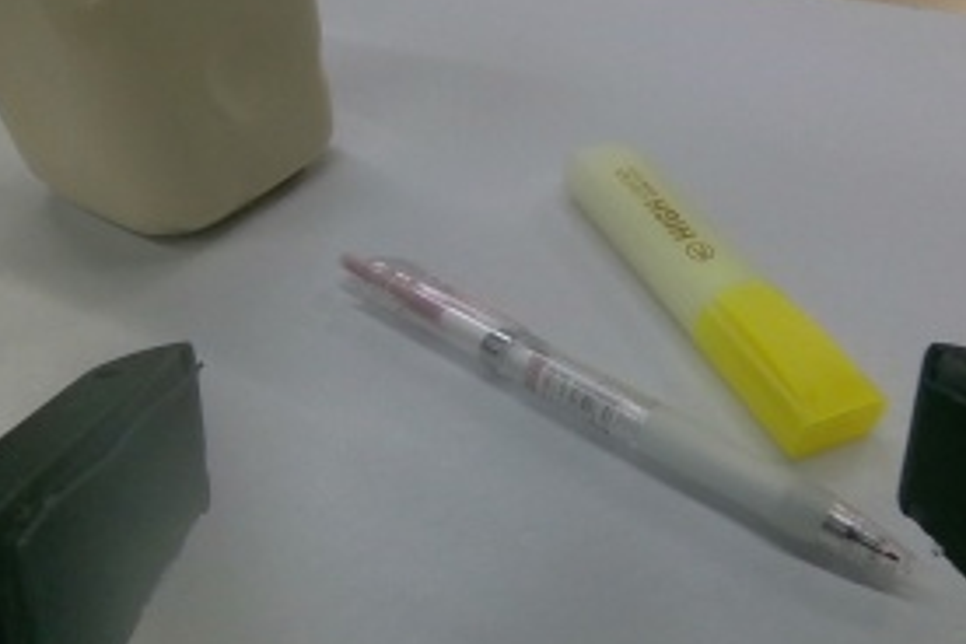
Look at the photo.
the yellow highlighter_width ... 2.3 cm
straight-line distance the yellow highlighter at column 813, row 400 to the pen at column 736, row 484 ... 2.5 cm
